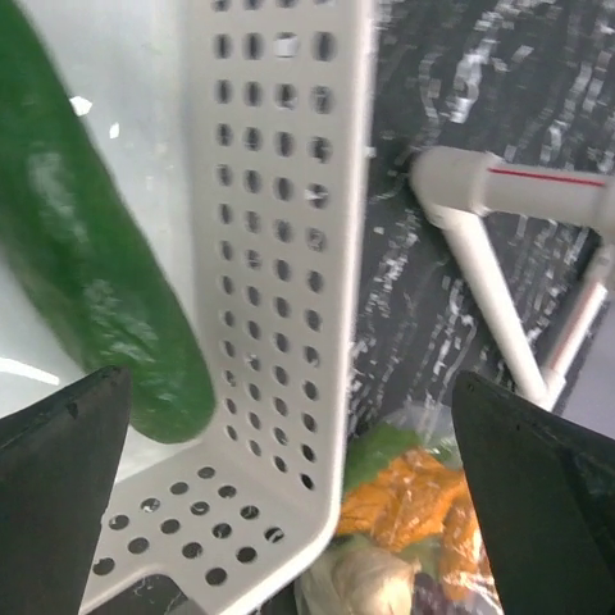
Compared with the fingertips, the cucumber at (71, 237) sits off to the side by 61 millimetres left.
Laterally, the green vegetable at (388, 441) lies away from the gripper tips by 61 millimetres right.
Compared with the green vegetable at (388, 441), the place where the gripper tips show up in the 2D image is higher.
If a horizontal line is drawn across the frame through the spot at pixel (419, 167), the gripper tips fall below it.
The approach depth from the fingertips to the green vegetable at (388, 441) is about 81 millimetres.
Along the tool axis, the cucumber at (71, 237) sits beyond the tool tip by 34 millimetres.
